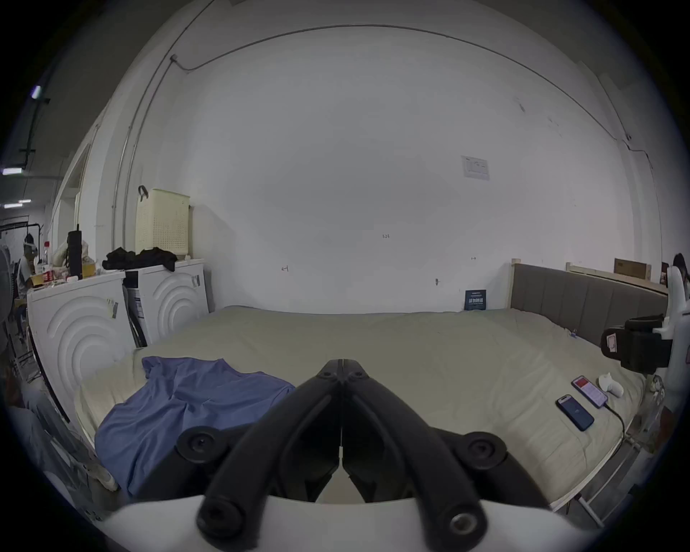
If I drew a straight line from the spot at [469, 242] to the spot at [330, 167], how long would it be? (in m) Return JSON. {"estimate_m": 1.023}
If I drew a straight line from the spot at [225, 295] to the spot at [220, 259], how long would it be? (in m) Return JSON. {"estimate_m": 0.264}
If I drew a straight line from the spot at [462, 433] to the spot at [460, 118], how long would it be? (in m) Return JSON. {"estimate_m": 1.796}
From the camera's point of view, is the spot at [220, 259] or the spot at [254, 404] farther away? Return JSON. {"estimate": "spot at [220, 259]"}
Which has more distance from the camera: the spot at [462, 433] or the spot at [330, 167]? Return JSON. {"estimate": "spot at [330, 167]"}
